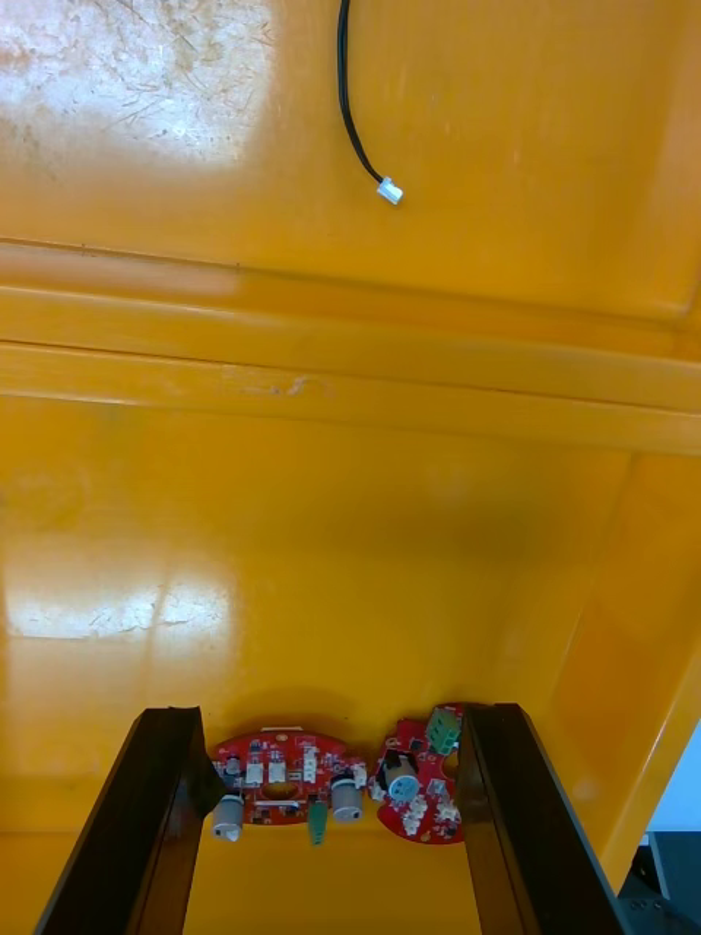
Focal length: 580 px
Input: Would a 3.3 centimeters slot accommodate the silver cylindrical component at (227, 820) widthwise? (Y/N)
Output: Y
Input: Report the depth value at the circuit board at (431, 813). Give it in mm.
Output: 309 millimeters
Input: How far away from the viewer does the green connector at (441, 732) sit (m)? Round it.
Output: 0.29 meters
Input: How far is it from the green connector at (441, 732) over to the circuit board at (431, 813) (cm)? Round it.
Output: 5 centimeters
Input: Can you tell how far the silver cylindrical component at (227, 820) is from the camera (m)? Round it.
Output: 0.28 meters
